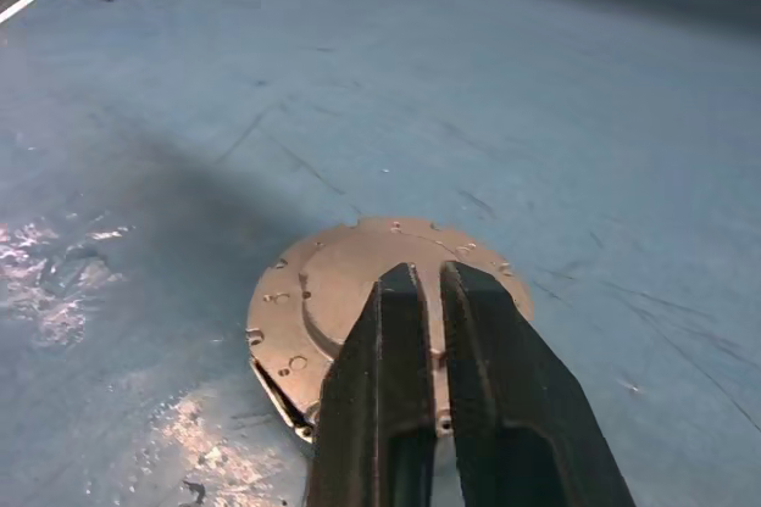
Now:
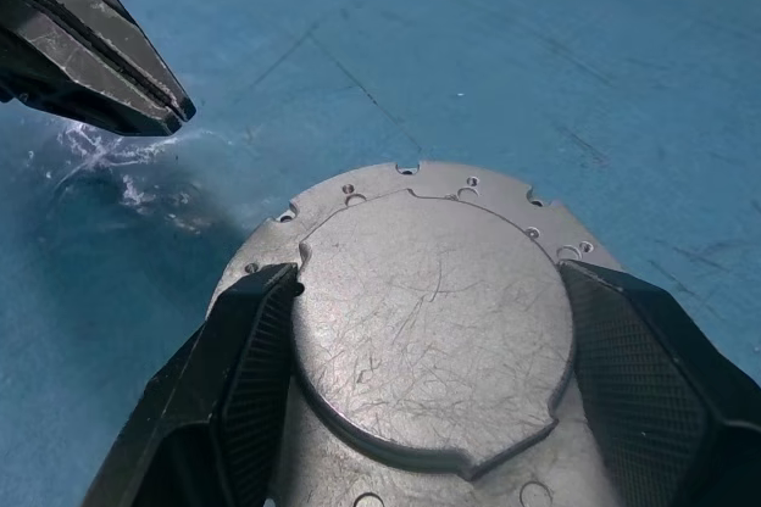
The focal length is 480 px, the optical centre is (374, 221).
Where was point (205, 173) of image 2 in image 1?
[186, 241]
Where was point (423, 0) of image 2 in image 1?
[346, 96]
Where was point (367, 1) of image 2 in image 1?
[301, 97]
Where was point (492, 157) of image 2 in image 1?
[414, 215]
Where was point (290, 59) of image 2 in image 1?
[244, 144]
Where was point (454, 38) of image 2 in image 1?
[374, 126]
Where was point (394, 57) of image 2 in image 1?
[329, 142]
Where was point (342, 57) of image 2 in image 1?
[287, 143]
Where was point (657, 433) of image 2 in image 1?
on the gripper
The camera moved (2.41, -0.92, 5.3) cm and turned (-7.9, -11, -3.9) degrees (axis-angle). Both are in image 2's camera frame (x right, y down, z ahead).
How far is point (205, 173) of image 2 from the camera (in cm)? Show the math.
In image 1: (186, 241)
Lens distortion: small
Without the rotation = (186, 241) rotated by (7.9, 11, 3.9) degrees = (287, 166)
Parallax in x = 287 - 205 = 82 px
Pixels from centre = 287 - 374 = -87 px
Depth = (focal length · move right - pixels from centre · move ahead) / parallax = (480 · 2.41 - (-87) · 5.3) / 82 = (1156.8 - (-461.1)) / 82 = 1617.9 / 82 = 19.7 cm
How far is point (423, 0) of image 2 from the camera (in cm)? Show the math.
In image 1: (346, 96)
Lens distortion: small
Without the rotation = (346, 96) rotated by (7.9, 11, 3.9) degrees = (451, 22)
Parallax in x = 451 - 423 = 28 px
Pixels from centre = 451 - 374 = 77 px
Depth = (focal length · move right - pixels from centre · move ahead) / parallax = (480 · 2.41 - 77 · 5.3) / 28 = (1156.8 - 408.1) / 28 = 748.7 / 28 = 26.7 cm
